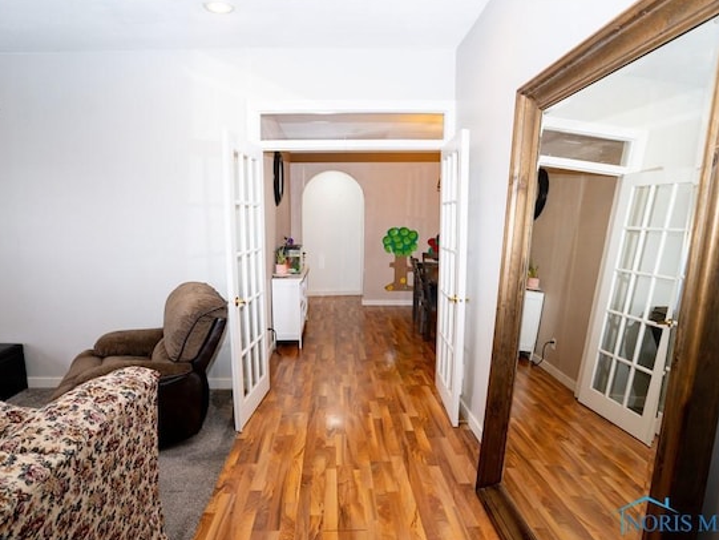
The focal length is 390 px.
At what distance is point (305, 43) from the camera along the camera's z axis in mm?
2835

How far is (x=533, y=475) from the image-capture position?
1798 millimetres

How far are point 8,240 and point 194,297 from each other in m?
1.91

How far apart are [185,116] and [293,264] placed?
209 cm

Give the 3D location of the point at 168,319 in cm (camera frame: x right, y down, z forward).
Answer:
(-129, 34, 254)

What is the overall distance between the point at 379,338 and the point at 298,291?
3.97 ft

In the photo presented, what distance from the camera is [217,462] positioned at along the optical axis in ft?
7.49

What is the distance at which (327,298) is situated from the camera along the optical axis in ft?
23.1

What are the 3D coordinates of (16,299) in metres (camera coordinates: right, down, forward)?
(-2.89, 0.25, 3.11)

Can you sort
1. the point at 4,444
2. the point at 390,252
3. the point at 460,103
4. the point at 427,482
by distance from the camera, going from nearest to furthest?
the point at 4,444 < the point at 427,482 < the point at 460,103 < the point at 390,252

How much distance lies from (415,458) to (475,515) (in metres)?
0.50

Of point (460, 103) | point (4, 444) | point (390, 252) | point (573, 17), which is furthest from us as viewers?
point (390, 252)

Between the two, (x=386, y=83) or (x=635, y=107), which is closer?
(x=635, y=107)

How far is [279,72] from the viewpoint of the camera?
294 cm

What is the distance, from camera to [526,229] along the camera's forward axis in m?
1.87

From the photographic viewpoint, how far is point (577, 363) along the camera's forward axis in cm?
157

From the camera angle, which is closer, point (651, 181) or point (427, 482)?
point (651, 181)

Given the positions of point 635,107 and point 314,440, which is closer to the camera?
point 635,107

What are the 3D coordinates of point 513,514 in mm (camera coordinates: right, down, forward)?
(714, 1139, 1850)

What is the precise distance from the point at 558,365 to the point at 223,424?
85.9 inches

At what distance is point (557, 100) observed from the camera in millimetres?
1694

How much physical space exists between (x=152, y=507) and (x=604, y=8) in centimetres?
255

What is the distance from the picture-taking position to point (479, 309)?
104 inches
